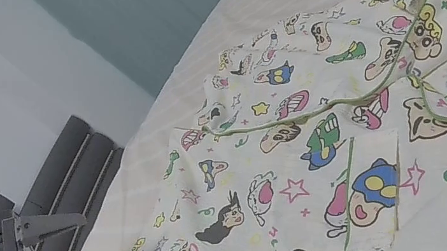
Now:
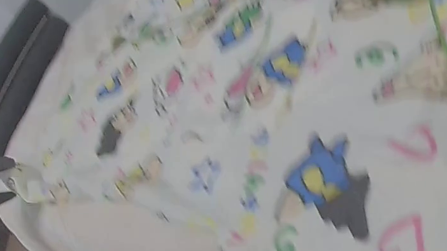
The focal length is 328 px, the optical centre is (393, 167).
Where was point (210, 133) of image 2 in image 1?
[319, 250]
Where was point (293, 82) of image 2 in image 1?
[395, 203]
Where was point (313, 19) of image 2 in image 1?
[396, 145]
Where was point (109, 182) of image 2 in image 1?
out of view
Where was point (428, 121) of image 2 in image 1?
out of view
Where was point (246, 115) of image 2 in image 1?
[353, 234]
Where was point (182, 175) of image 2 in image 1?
out of view
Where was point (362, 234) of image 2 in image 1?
out of view
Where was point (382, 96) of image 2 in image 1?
out of view
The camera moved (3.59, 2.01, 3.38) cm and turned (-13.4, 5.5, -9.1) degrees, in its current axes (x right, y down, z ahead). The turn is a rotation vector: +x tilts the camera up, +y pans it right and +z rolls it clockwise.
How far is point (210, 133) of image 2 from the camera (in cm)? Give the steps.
Same point in image 1: (319, 250)
Lens distortion: too large to triangulate
Estimated depth ≈ 18.7 cm
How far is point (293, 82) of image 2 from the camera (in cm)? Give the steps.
Same point in image 1: (395, 203)
Lens distortion: small
Without the rotation = (395, 203) rotated by (13.4, -5.5, 9.1) degrees = (364, 124)
Disparity in x = 364 - 293 = 71 px
Pixels from centre = 364 - 393 = -29 px
Depth = (focal length × move right - pixels from centre × move ahead) / disparity = (328 × 3.59 - (-29) × 3.38) / 71 = (1177.52 - (-98.02)) / 71 = 1275.54 / 71 = 18.0 cm
